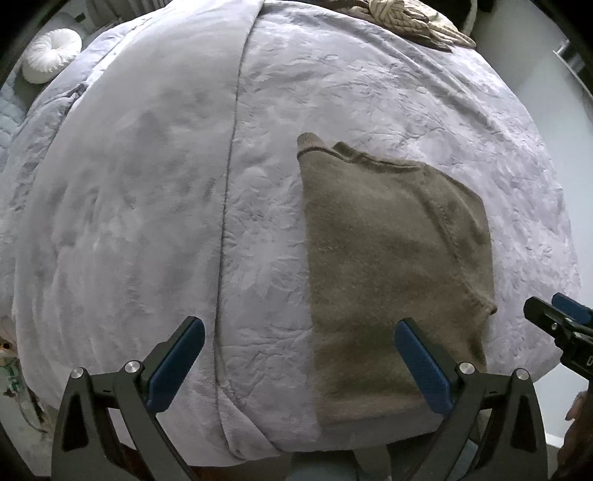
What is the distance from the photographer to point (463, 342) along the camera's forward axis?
189 millimetres

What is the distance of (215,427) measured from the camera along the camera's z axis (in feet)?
0.59

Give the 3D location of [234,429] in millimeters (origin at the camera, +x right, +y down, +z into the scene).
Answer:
(-68, 190, 182)

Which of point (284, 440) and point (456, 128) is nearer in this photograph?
point (284, 440)

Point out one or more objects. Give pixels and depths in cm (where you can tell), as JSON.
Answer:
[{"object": "lavender bed cover", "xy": [148, 184], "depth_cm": 23.5}, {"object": "small brown knit sweater", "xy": [389, 266], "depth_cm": 20.5}, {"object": "white round cushion", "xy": [51, 55]}]

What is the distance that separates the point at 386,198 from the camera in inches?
8.92

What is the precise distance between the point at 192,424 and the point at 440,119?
564 millimetres

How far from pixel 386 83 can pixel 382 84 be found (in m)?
0.01

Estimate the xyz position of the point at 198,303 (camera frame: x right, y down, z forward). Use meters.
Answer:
(-0.102, 0.054, 0.213)

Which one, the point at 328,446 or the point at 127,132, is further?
the point at 127,132

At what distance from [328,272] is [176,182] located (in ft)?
0.68

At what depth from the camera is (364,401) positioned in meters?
0.18

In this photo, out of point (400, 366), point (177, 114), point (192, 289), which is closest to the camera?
point (400, 366)

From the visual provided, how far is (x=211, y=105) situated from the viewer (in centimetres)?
27.0

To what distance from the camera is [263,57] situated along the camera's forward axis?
0.31 meters

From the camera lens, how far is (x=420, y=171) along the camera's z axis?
238mm

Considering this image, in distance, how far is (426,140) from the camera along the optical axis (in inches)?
10.85

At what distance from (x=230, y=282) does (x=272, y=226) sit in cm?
7.5
